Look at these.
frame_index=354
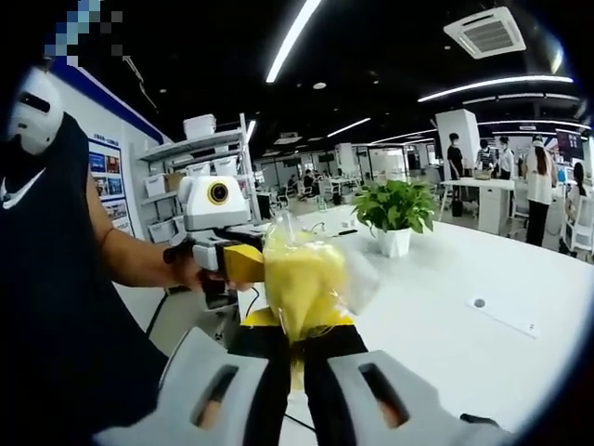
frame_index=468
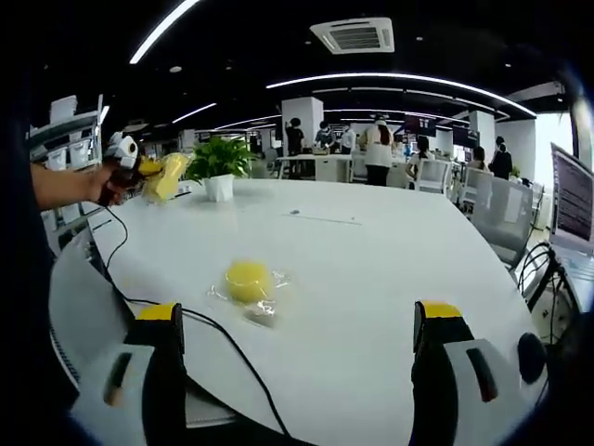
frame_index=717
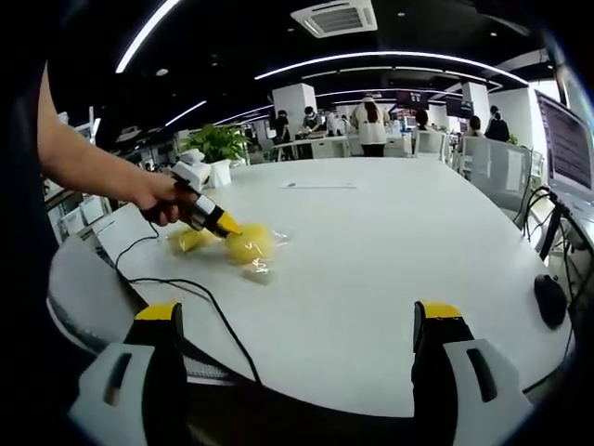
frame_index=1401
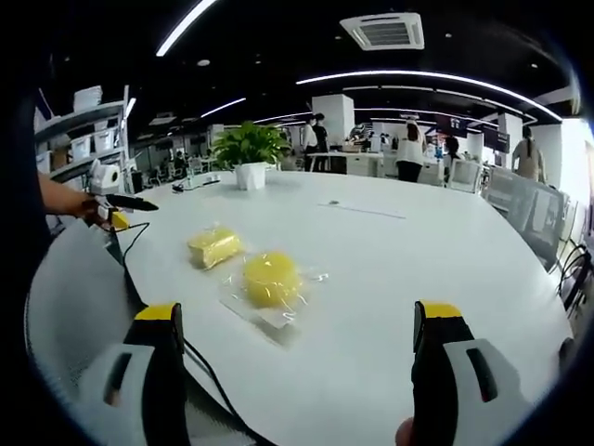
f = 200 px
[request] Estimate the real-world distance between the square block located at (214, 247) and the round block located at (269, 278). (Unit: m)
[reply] 0.15 meters.
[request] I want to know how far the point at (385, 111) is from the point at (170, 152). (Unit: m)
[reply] 6.78 meters.
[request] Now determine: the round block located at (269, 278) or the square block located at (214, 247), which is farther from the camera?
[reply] The square block.
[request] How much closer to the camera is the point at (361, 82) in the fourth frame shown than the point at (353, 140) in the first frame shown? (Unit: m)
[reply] 1.59 meters.
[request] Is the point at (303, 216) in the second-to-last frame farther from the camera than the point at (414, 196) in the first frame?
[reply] No.
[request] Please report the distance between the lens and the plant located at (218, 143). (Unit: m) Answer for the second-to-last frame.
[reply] 0.85 meters.
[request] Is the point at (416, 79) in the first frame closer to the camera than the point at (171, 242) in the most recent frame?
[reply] No.
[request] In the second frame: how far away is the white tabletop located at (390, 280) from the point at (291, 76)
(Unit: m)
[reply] 4.52 meters.
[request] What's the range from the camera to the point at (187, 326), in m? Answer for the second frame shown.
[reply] 0.24 meters.
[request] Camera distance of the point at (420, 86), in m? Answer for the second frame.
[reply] 3.09 meters.
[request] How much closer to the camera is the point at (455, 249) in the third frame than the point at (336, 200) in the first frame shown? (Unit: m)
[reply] 5.02 meters.
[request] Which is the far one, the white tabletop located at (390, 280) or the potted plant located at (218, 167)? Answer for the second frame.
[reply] The potted plant.
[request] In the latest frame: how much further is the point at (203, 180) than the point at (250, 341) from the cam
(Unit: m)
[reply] 1.11 meters.
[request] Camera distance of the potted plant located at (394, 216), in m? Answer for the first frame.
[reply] 0.64 meters.
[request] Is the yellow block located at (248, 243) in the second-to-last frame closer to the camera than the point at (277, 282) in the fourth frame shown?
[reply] No.
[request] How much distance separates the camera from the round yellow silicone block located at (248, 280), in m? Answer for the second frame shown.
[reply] 0.31 meters.
